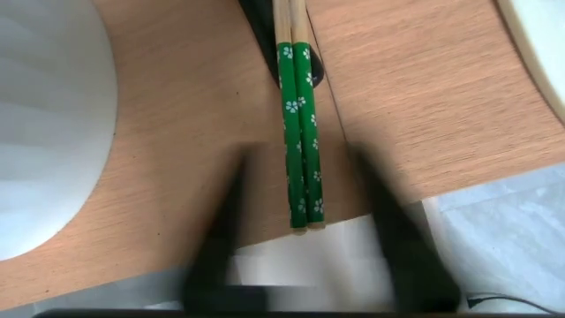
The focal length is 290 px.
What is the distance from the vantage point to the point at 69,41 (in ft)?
0.402

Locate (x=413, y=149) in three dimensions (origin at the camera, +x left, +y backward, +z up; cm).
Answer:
(-6.0, -13.1, 0.4)

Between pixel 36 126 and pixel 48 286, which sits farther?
pixel 48 286

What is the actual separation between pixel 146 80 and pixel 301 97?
9.2 cm

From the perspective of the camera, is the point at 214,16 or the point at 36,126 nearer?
the point at 36,126

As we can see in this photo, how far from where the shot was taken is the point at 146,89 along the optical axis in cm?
14.8

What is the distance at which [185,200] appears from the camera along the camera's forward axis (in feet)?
0.463

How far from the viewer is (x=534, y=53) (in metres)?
0.124

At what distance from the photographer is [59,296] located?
148 millimetres

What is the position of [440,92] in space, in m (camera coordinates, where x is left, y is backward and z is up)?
(-0.073, -0.131, 0.030)

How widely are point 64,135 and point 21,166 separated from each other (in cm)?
1.9

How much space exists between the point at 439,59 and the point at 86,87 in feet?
0.529

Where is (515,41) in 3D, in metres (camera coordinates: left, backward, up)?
(-0.105, -0.129, 0.052)

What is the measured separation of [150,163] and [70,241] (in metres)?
0.060

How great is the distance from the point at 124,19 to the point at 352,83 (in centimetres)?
12.4

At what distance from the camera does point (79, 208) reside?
0.484 ft

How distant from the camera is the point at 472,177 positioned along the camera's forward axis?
128mm

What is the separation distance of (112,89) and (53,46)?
3.5 centimetres

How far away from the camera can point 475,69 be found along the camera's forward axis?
5.14 inches

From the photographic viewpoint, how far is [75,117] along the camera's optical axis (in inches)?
4.85
